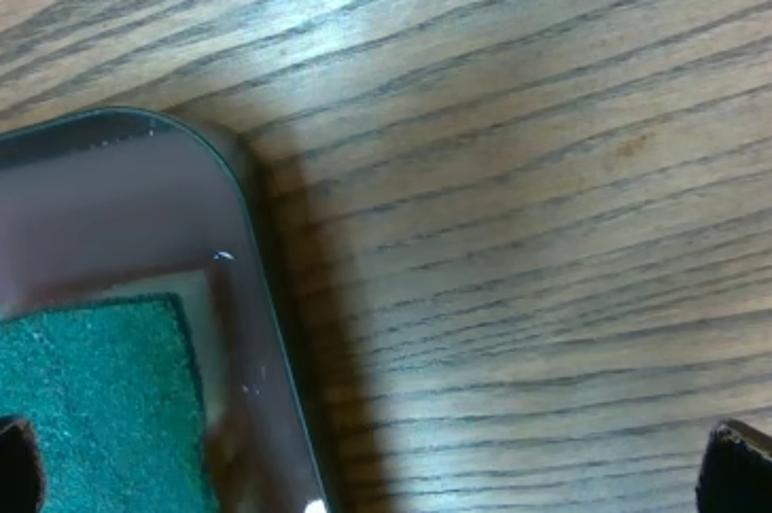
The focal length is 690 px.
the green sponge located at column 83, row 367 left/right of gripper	left
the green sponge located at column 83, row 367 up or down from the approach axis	down
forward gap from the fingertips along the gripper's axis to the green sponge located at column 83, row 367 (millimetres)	57
